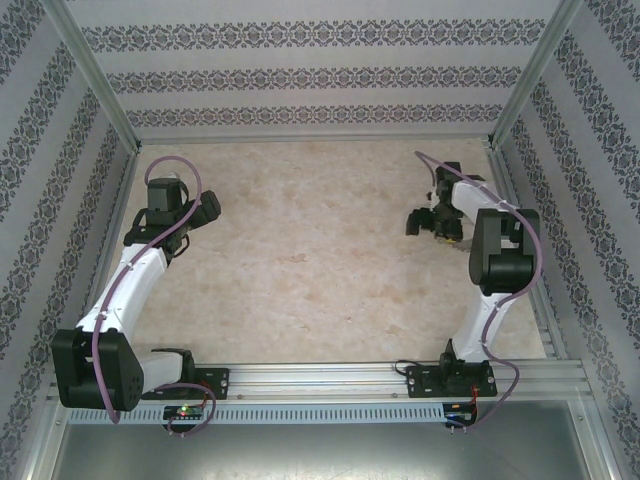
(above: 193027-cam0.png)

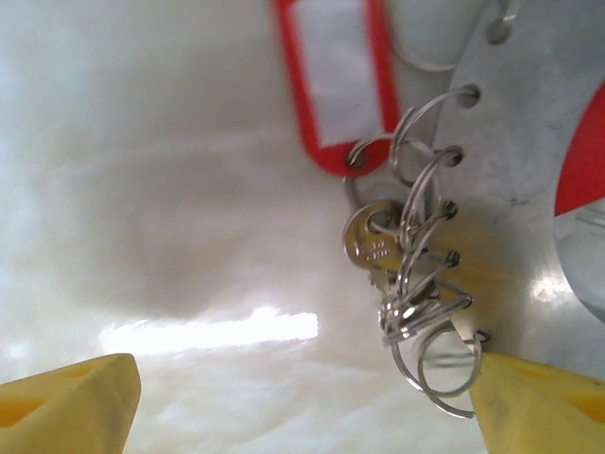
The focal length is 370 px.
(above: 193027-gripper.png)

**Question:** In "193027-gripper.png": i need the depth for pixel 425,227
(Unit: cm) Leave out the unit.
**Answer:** 8.7

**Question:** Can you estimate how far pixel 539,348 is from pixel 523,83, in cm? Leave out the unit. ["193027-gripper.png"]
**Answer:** 6.9

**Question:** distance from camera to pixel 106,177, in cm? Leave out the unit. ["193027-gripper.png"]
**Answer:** 9.1

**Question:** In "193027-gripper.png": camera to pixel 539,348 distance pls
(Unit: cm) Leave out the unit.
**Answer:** 10.0

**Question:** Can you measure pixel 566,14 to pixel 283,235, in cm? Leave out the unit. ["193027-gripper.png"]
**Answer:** 7.5

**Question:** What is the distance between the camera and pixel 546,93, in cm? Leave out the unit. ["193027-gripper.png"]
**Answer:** 7.8

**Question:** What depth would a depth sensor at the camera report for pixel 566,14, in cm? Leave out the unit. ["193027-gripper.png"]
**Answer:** 7.3

